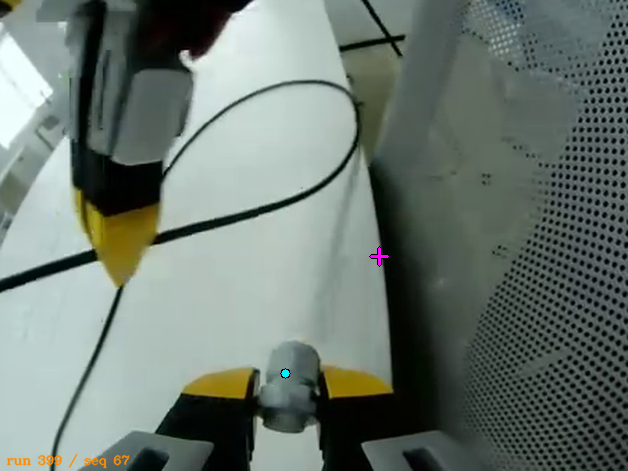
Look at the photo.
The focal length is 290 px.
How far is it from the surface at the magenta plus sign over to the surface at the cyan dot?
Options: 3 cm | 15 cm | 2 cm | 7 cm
15 cm
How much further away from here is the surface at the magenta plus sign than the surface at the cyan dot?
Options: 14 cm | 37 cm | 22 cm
14 cm
